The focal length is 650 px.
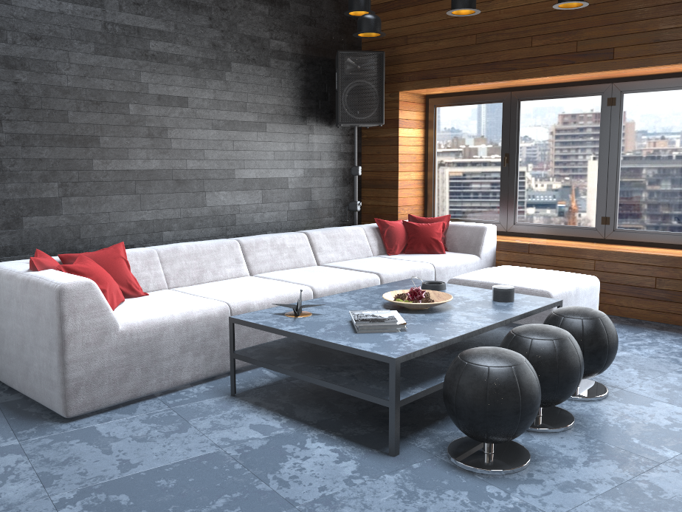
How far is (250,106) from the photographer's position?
19.2ft

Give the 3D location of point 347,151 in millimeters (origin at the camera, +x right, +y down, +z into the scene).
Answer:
(66, -1088, 6836)

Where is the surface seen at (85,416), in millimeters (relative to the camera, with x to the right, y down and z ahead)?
(-1259, 789, 3237)

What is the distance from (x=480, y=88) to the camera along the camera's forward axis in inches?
248

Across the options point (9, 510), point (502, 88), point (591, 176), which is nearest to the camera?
point (9, 510)

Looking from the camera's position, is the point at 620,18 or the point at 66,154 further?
the point at 620,18

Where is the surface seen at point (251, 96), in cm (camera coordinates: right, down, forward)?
(-80, -143, 585)

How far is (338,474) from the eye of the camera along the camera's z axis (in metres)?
2.62

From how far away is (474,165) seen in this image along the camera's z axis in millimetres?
6612

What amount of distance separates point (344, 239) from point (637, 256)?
2348mm

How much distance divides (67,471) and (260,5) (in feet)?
14.6

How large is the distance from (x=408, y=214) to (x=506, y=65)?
1.59 m

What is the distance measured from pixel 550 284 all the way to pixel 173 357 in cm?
242

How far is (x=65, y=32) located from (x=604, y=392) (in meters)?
4.20

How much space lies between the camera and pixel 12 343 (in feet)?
11.5

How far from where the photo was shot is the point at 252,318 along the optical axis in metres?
3.44

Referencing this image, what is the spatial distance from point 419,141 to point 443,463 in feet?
15.4

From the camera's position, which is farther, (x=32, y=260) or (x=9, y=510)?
(x=32, y=260)

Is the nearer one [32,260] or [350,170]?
[32,260]

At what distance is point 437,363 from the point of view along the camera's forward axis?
3.27m

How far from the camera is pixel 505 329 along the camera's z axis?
394 cm

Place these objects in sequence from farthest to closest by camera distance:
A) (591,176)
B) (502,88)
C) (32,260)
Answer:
(502,88), (591,176), (32,260)

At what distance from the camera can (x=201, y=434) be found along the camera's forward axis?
9.90ft
